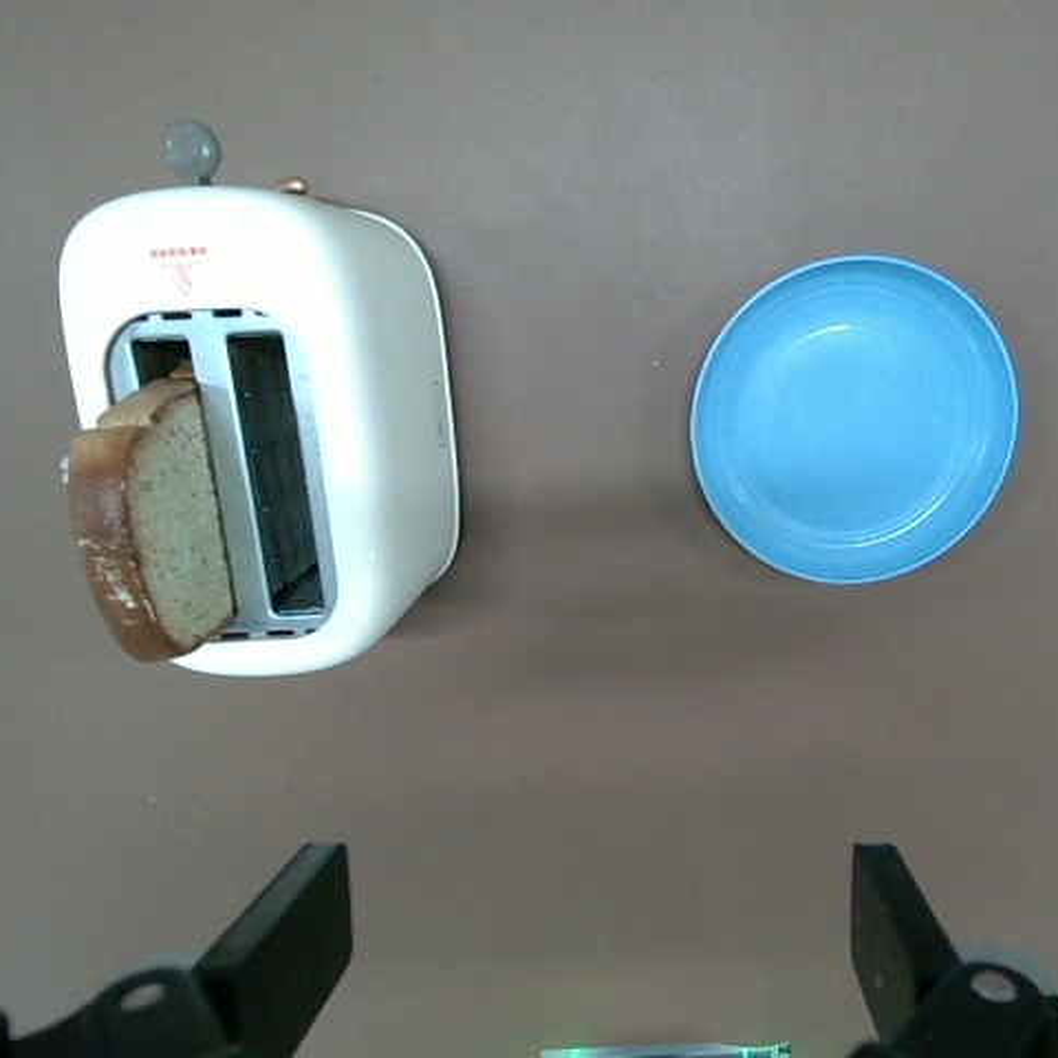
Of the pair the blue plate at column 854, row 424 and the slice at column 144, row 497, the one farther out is the blue plate.
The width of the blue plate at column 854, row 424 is 196 mm.
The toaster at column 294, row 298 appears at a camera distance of 362 mm.
